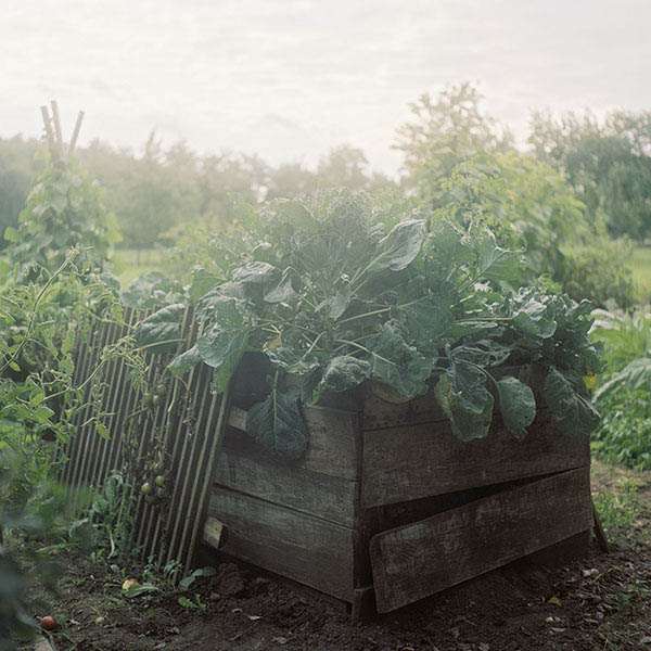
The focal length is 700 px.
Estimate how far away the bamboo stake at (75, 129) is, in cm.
487.5
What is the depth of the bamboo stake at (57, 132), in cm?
475.0
